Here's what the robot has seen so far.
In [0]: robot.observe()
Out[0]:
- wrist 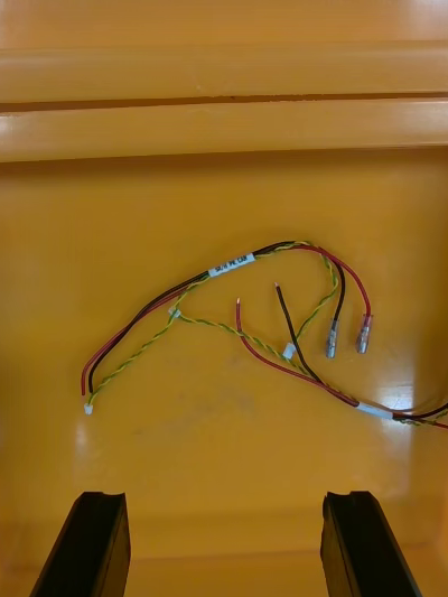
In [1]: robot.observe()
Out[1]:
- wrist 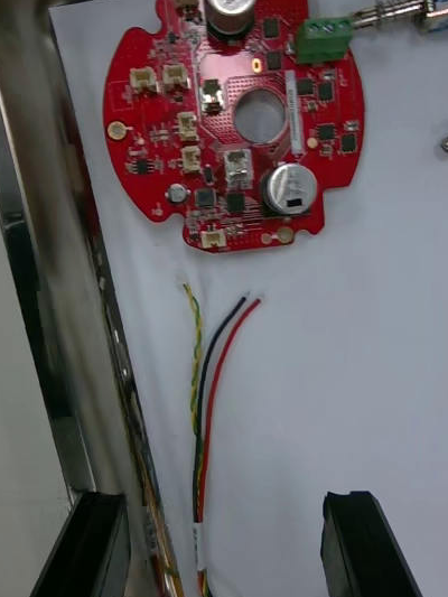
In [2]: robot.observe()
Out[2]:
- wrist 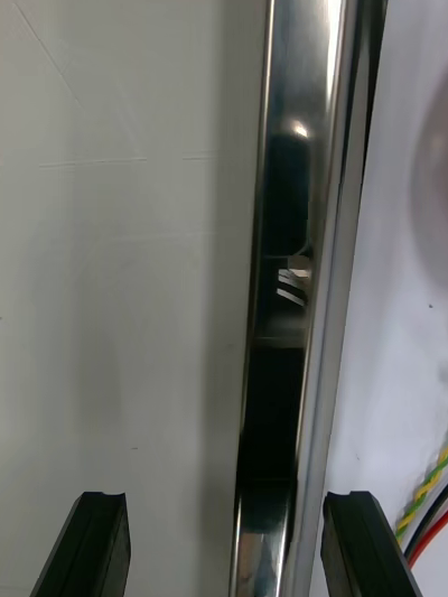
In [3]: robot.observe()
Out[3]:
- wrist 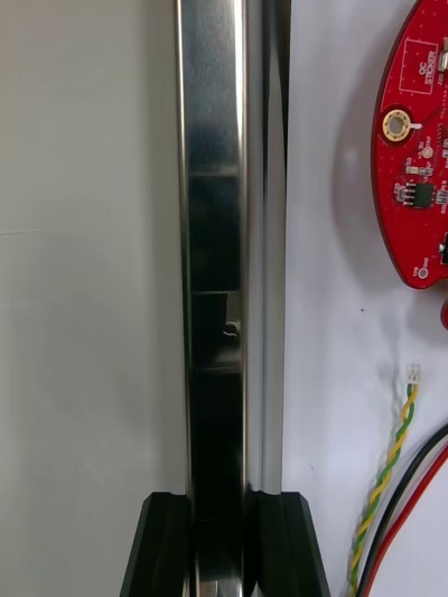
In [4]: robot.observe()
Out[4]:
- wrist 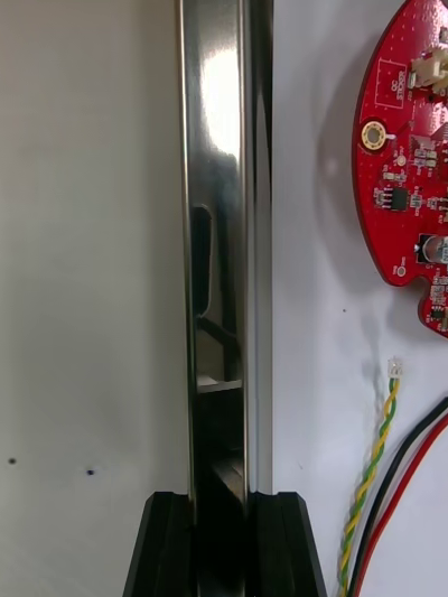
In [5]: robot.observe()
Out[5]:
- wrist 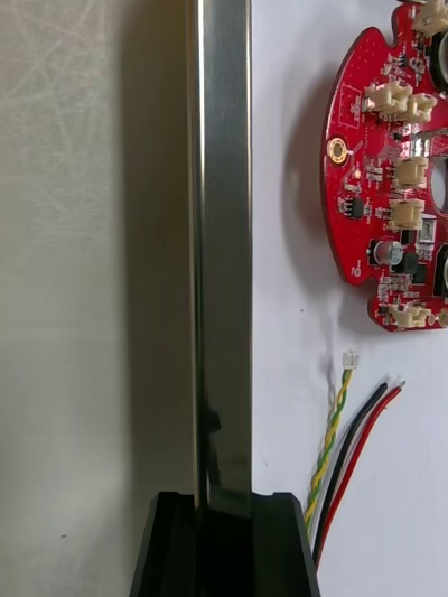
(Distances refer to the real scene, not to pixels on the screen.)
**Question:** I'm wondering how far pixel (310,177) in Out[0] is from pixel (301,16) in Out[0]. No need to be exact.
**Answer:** about 7 cm

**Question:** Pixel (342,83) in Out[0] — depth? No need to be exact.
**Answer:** about 14 cm

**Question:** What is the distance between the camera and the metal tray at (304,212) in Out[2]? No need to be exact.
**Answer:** about 7 cm

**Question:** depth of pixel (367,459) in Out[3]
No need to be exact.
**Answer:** about 12 cm

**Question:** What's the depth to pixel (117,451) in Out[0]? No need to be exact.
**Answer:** about 27 cm

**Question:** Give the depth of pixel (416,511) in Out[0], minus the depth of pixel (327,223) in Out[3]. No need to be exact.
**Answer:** 19 cm

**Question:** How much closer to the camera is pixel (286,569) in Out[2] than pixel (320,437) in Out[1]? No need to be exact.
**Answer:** 8 cm

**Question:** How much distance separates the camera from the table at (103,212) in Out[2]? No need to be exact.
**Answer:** about 10 cm

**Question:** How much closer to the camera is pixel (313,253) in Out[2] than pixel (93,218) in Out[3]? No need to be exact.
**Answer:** 3 cm

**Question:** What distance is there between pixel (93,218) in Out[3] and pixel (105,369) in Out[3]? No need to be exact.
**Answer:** about 4 cm

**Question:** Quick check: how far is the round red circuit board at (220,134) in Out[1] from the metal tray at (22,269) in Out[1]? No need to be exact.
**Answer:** about 8 cm

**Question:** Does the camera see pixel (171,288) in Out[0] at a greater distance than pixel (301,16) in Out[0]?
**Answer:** yes

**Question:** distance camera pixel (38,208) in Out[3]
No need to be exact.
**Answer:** about 11 cm

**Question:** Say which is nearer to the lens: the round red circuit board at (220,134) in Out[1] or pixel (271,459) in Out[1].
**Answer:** the round red circuit board at (220,134) in Out[1]

